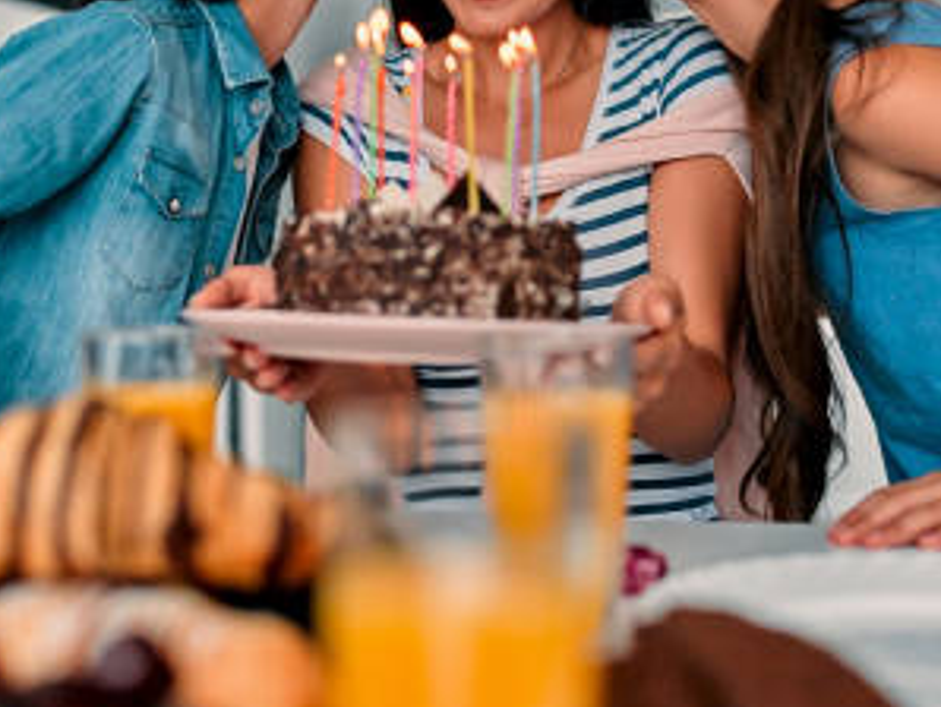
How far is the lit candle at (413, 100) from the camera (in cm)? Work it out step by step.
Edge pixels: (409, 23), (418, 178)
True size ~ 15.7 cm
Size in the image = sqrt((418 - 409)**2 + (178 - 23)**2) = 155 px
Focal length ~ 1580 px
Depth = focal length * true size / size in the image = 1580 * 15.7 / 155 = 160.0 cm
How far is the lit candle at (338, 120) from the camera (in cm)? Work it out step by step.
Edge pixels: (339, 54), (343, 205)
True size ~ 16.1 cm
Size in the image = sqrt((343 - 339)**2 + (205 - 54)**2) = 151 px
Depth = focal length * true size / size in the image = 1580 * 16.1 / 151 = 168.5 cm
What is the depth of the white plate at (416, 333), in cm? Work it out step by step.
Edge pixels: (188, 324), (638, 336)
True size ~ 28.0 cm
Size in the image = sqrt((638 - 188)**2 + (336 - 324)**2) = 450 px
Depth = focal length * true size / size in the image = 1580 * 28.0 / 450 = 98.3 cm
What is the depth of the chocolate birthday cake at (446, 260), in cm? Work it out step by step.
Edge pixels: (273, 258), (582, 266)
True size ~ 23.5 cm
Size in the image = sqrt((582 - 273)**2 + (266 - 258)**2) = 309 px
Depth = focal length * true size / size in the image = 1580 * 23.5 / 309 = 120.2 cm
